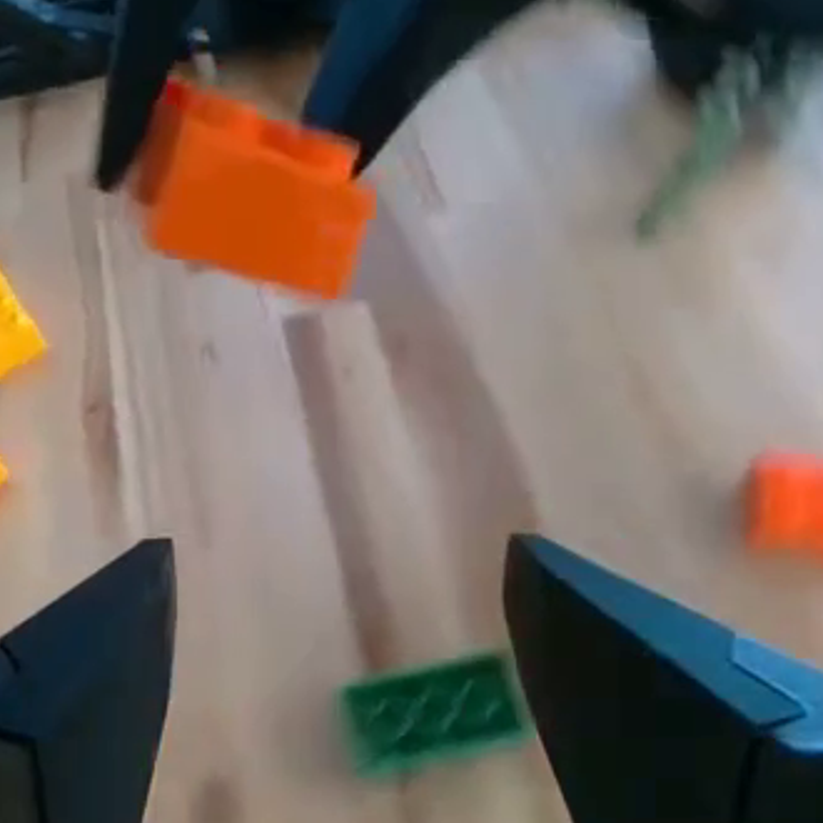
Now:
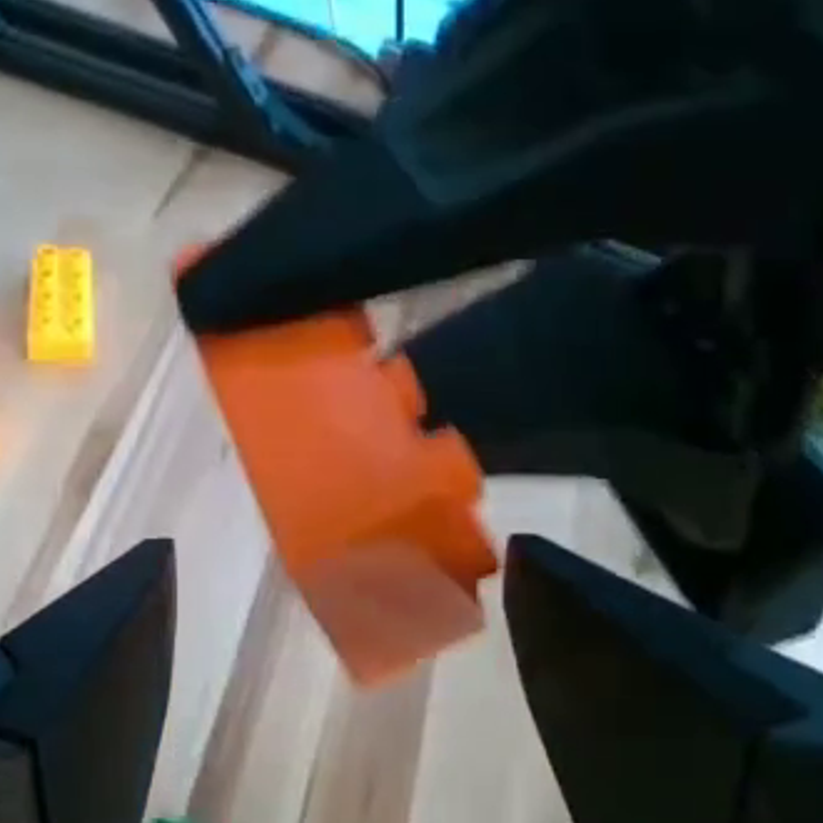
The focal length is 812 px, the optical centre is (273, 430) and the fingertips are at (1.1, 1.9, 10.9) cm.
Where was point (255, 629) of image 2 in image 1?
[333, 493]
